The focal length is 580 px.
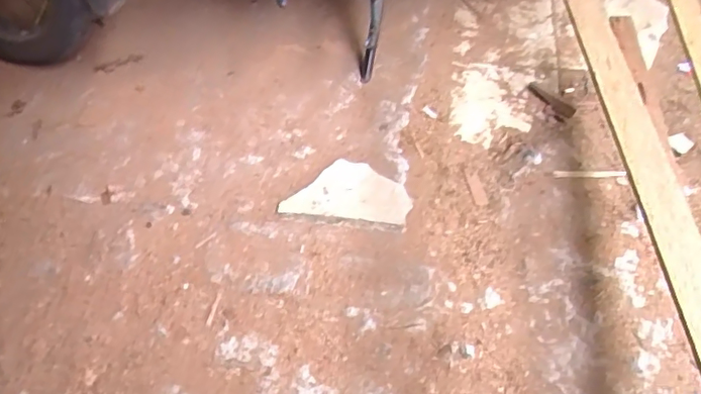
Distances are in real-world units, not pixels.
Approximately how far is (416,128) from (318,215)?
0.861 ft

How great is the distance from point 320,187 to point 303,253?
11.9 centimetres

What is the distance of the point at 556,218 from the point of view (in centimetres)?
92.3

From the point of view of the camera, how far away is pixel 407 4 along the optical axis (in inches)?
46.48

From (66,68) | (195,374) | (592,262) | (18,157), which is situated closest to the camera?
(195,374)

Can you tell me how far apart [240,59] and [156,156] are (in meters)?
0.27

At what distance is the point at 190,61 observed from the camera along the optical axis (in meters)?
1.13

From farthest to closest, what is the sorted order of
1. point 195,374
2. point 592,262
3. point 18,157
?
point 18,157 → point 592,262 → point 195,374

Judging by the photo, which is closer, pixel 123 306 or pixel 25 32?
pixel 123 306

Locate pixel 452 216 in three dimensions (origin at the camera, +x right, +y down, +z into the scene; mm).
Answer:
(165, 32, 936)

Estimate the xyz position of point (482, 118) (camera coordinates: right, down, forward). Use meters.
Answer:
(0.241, -0.143, 1.053)

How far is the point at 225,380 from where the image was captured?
0.79 meters

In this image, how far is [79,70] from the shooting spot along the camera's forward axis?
1148 millimetres

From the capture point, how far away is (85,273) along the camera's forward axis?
34.57 inches

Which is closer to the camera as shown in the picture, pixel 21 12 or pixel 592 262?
pixel 592 262

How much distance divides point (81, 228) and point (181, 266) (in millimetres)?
191

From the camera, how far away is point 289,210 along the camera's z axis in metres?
0.90

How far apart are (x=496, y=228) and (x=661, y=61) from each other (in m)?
0.56

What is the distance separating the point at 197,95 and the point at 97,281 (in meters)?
0.39

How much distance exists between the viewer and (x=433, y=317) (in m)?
0.82

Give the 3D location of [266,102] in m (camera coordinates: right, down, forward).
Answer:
(-0.148, -0.166, 1.012)

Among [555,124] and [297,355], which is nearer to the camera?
[297,355]

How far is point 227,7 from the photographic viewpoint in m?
1.21
